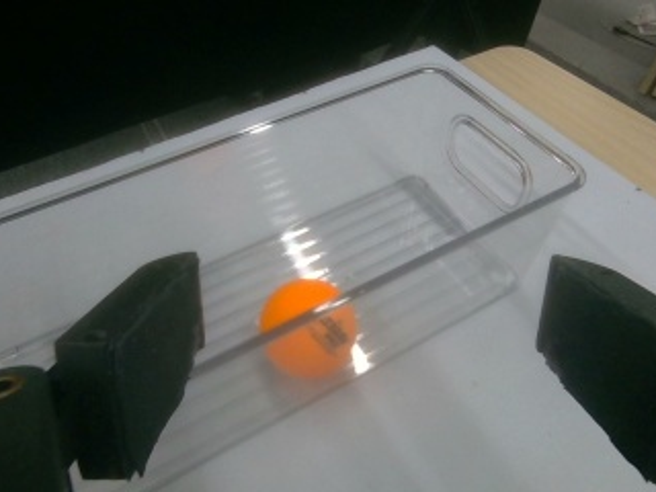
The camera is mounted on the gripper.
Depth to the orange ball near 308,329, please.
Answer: Approx. 14.0 centimeters
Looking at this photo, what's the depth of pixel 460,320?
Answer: Approx. 21.5 centimeters
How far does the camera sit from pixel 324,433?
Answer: Approx. 18.5 centimeters
